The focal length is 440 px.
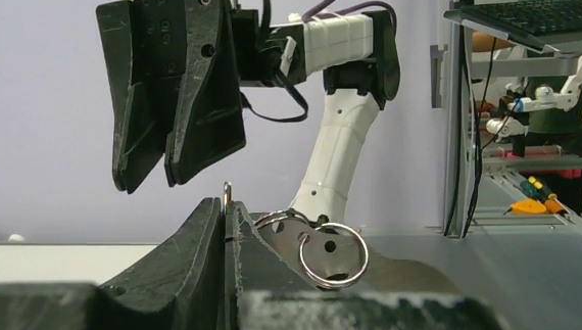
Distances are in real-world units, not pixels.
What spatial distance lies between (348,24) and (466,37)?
0.311 metres

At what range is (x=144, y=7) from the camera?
0.264 m

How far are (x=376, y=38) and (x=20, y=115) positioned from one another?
2.401 ft

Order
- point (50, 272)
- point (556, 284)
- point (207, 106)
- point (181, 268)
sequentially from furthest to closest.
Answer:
point (50, 272)
point (556, 284)
point (207, 106)
point (181, 268)

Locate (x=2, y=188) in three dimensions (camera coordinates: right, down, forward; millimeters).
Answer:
(-642, 53, 912)

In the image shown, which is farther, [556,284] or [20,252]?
[20,252]

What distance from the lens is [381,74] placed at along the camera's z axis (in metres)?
0.594

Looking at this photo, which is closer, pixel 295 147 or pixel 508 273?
pixel 508 273

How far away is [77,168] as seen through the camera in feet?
2.914

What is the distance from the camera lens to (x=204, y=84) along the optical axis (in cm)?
23.8

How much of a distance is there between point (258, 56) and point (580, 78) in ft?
3.851

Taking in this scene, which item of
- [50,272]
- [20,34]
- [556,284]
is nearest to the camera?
[556,284]

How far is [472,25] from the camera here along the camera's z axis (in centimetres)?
64.6

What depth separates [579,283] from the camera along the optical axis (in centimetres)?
69.0

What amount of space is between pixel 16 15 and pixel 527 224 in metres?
1.062

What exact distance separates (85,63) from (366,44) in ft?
1.845

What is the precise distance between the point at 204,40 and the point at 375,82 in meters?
0.390

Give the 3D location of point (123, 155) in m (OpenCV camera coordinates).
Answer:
(-0.085, -0.005, 0.216)

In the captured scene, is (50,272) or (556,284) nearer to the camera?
(556,284)

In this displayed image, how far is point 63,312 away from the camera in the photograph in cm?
3.1

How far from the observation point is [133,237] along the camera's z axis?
92.6 cm

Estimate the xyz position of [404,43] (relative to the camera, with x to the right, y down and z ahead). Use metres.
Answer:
(0.195, -0.211, 0.790)

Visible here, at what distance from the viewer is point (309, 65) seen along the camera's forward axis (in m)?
0.449
